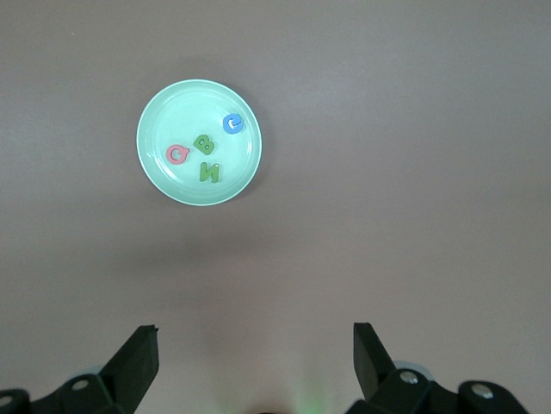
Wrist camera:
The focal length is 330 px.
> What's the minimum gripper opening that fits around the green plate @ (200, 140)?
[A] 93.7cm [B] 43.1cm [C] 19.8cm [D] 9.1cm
C
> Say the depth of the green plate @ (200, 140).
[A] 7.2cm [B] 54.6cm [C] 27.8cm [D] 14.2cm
B
